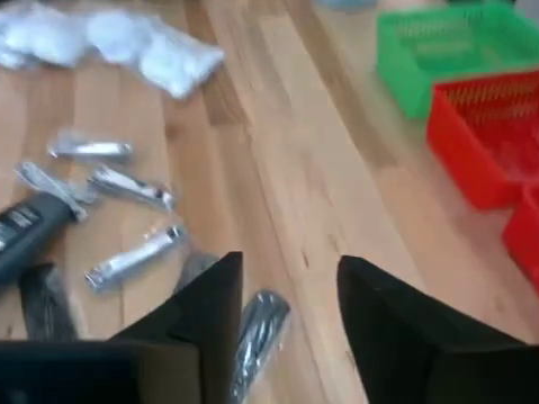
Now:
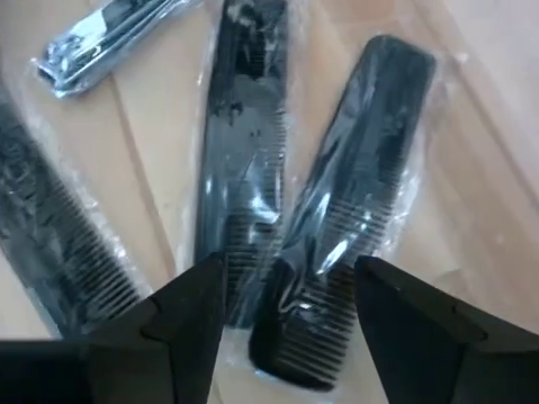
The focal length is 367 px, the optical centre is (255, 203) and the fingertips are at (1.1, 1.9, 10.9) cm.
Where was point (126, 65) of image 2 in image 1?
[131, 281]
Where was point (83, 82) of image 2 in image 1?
[107, 287]
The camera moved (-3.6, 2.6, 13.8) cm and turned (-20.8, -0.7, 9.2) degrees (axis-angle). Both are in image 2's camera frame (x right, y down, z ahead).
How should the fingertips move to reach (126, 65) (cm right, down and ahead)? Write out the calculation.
Same point in image 1: (131, 281)
Lens distortion: small
With the camera's turn undone = (131, 281) rotated by (20.8, 0.7, -9.2) degrees = (141, 165)
Parallax in y = 165 - 65 = 100 px
Pixels from centre = 165 - 203 = -38 px
Depth = (focal length * move down - pixels from centre * move ahead) / parallax = (367 * 2.6 - (-38) * 13.8) / 100 = (954.2 - (-524.4)) / 100 = 1478.6 / 100 = 14.8 cm
Right of the camera = (x - centre x) * depth / focal length = (126 - 255) * 14.8 / 367 = -5.2 cm
Down from the camera = (y - centre y) * depth / focal length = (65 - 203) * 14.8 / 367 = -5.6 cm
Offset = (right, down, depth) - fingertips = (-5.2, -5.6, 14.8) - (1.1, 1.9, 10.9) = (-6.3, -7.5, 3.9) cm
Between the fingers? no
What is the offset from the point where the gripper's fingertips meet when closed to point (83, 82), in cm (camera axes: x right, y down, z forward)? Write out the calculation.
Same point in image 1: (107, 287)
Lens distortion: small
With the camera's turn undone = (107, 287) rotated by (20.8, 0.7, -9.2) degrees = (120, 174)
Parallax in y = 174 - 82 = 92 px
Pixels from centre = 174 - 203 = -29 px
Depth = (focal length * move down - pixels from centre * move ahead) / parallax = (367 * 2.6 - (-29) * 13.8) / 92 = (954.2 - (-400.2)) / 92 = 1354.4 / 92 = 14.7 cm
Right of the camera = (x - centre x) * depth / focal length = (83 - 255) * 14.7 / 367 = -6.9 cm
Down from the camera = (y - centre y) * depth / focal length = (82 - 203) * 14.7 / 367 = -4.8 cm
Offset = (right, down, depth) - fingertips = (-6.9, -4.8, 14.7) - (1.1, 1.9, 10.9) = (-8.0, -6.7, 3.8) cm
Between the fingers? no
